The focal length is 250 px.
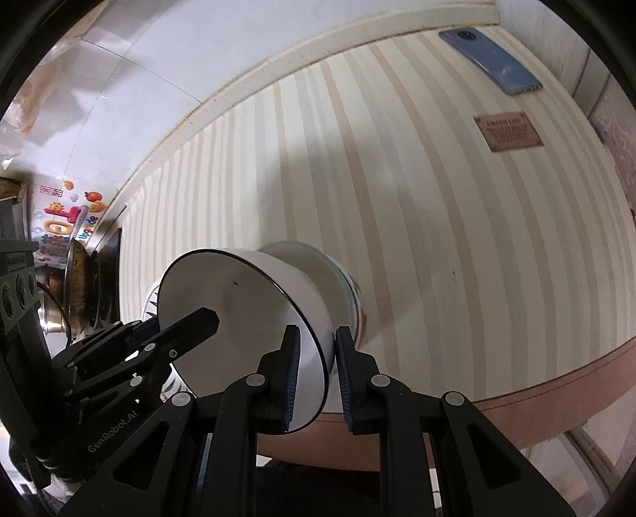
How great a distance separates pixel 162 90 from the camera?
0.860 ft

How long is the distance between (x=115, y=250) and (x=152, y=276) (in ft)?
0.946

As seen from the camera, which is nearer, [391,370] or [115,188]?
[391,370]

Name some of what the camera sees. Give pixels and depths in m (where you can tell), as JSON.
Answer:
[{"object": "pot", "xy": [76, 290]}, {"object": "brown label", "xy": [509, 131]}, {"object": "held bowl", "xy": [239, 318], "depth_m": 0.165}]

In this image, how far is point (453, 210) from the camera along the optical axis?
189 millimetres

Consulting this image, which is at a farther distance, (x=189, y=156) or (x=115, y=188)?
(x=115, y=188)

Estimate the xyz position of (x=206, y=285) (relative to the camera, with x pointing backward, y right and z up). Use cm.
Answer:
(-14.6, -7.0, -1.0)

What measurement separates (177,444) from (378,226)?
21.6cm

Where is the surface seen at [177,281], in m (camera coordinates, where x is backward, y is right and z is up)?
(-0.133, -0.085, -0.006)

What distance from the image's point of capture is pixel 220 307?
0.159 m

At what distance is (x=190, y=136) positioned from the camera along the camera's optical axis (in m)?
0.380

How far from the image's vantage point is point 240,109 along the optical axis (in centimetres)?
33.2

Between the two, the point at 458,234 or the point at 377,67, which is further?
the point at 377,67

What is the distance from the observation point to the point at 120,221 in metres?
0.531

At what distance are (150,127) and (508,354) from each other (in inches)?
24.43

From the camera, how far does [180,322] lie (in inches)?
4.87

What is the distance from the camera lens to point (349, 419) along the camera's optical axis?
0.068 m

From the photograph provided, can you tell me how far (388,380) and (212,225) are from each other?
0.317 m
